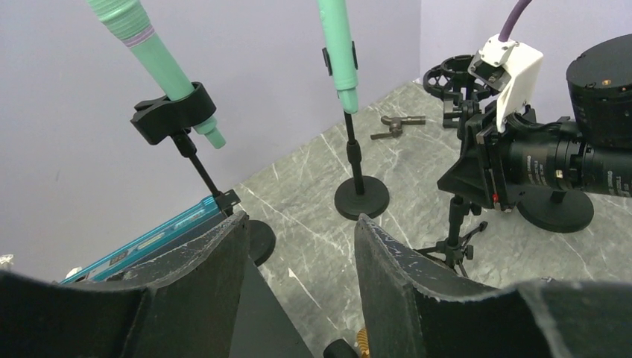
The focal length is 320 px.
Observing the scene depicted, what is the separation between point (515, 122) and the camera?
11.48 inches

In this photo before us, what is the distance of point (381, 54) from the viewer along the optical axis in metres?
0.822

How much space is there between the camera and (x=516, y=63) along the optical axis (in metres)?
0.271

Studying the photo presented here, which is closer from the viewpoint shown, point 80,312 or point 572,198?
point 80,312

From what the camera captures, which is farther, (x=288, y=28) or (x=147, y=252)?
(x=288, y=28)

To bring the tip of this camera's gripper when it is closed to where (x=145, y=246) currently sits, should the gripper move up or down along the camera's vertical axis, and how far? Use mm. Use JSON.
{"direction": "down", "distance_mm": 39}

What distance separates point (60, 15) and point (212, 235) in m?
0.534

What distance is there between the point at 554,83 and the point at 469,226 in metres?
0.367

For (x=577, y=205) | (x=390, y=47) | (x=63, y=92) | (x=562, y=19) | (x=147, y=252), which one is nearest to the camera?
(x=147, y=252)

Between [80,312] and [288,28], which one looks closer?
[80,312]

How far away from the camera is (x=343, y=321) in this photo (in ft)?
1.616

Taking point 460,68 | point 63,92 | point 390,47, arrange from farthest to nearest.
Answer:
point 390,47
point 63,92
point 460,68

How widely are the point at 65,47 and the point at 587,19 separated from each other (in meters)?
0.852

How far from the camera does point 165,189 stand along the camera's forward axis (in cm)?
67.0

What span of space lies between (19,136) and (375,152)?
64.6 centimetres

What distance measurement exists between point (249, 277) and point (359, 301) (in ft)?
0.833

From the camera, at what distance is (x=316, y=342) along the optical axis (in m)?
0.478

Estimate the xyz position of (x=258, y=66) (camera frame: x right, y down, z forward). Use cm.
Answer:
(-11.6, -23.2, 65.3)

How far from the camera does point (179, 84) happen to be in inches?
15.20

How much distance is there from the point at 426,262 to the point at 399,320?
23 millimetres

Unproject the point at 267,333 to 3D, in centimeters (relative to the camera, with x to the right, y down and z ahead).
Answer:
(-5.1, 16.2, 34.1)

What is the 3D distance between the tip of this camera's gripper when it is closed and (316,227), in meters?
0.484

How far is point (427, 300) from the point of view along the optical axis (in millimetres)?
56

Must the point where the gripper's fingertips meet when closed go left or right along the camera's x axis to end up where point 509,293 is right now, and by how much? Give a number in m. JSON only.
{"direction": "right", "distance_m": 0.030}

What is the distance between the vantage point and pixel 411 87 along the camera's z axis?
35.54 inches

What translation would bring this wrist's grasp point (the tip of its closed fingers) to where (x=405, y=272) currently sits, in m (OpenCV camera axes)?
(0.029, 0.006, -0.068)

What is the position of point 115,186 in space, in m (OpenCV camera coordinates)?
(-0.381, 0.010, 0.610)
